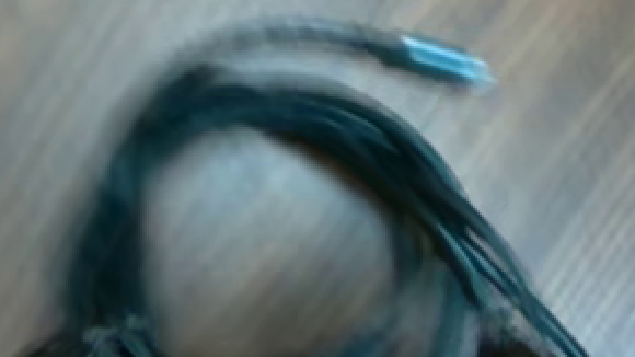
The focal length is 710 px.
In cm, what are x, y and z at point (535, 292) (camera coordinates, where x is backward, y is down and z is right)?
(-22.2, 3.4, 6.6)

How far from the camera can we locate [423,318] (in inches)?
8.69

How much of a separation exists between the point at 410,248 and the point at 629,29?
10.2cm

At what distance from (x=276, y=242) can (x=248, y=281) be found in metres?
0.015

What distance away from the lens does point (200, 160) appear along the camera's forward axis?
222 mm

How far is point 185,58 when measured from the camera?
0.225 m

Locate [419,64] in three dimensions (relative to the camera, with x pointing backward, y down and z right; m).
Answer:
(-0.227, -0.037, 0.032)

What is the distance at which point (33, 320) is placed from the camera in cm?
21.7

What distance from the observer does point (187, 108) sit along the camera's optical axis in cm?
22.4

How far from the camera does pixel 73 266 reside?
21.9cm

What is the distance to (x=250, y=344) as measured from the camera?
8.60 inches

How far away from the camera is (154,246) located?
0.220 metres

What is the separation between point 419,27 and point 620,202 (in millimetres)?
83

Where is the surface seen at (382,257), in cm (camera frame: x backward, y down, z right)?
(-22.2, 2.4, 2.0)

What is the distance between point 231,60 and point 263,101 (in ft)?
0.057

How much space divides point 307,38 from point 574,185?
0.096 metres

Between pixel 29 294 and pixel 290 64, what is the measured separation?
0.349 feet

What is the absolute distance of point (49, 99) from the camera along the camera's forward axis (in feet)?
0.730
